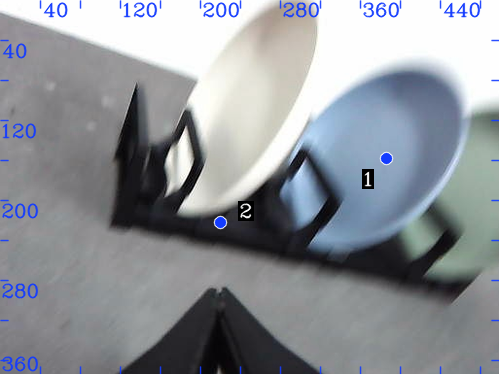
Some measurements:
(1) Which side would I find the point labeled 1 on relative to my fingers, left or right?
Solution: right
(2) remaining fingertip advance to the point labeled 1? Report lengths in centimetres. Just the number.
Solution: 32.9
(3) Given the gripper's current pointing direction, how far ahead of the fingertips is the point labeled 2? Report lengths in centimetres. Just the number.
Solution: 24.8
